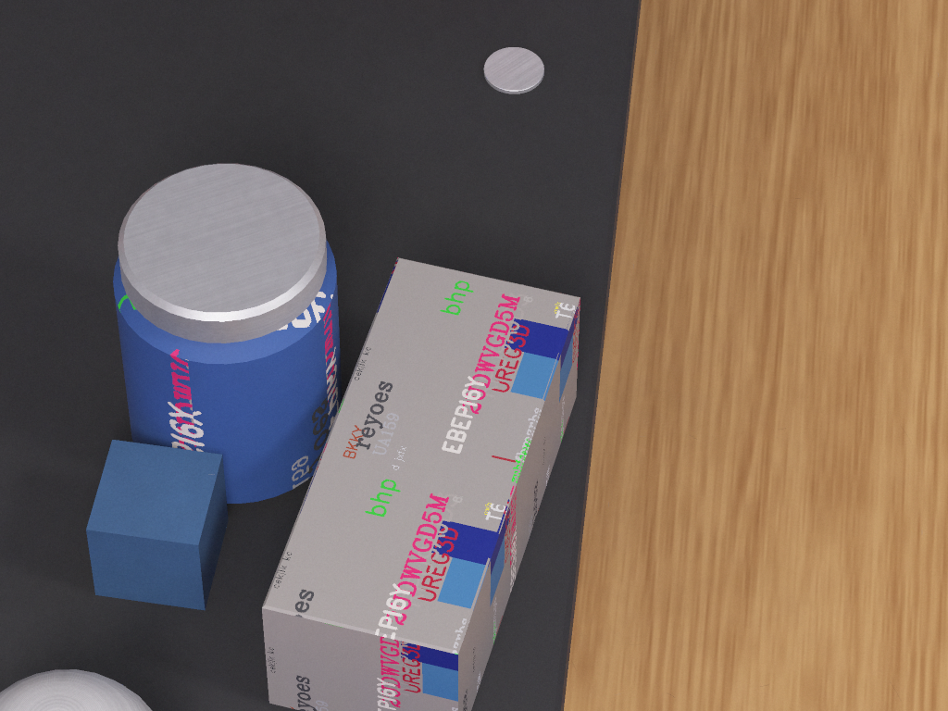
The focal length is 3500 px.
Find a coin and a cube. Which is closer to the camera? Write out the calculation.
Coin: pixel (514, 70), depth ≈ 130.8 cm
Cube: pixel (157, 524), depth ≈ 113.4 cm
Compare the depths: 113.4 < 130.8
Closer: cube
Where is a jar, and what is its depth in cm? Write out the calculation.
Location: (230, 324)
Endpoints: (210, 164), (252, 501)
Apparent span = √((252 − 210)² + (501 − 164)²) = 340 px
True span ≈ 11.7 cm
Distance = focal length × true span / apparent span = 3500 × 11.7 / 340 = 120.4 cm
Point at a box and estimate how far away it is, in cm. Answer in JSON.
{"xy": [423, 496], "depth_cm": 111.8}
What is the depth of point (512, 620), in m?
1.16
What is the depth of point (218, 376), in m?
1.12
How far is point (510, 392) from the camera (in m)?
1.14
